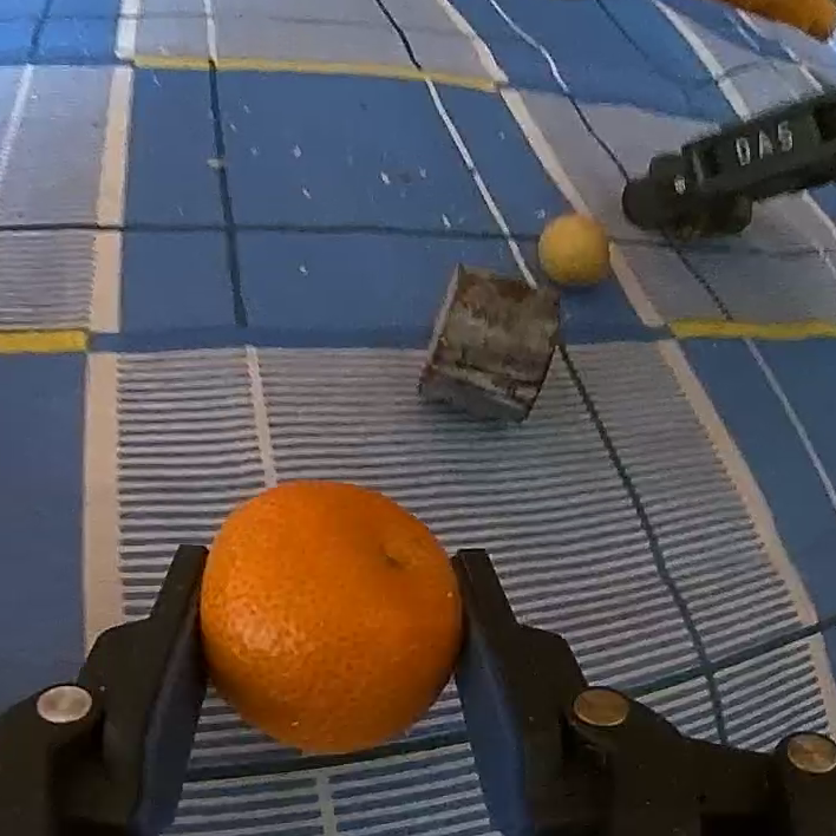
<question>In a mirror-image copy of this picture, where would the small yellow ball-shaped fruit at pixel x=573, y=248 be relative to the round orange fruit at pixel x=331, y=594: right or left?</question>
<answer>left</answer>
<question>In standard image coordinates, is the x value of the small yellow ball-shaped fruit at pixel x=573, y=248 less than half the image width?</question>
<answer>no</answer>
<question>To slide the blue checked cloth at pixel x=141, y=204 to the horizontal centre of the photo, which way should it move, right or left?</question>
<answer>right</answer>
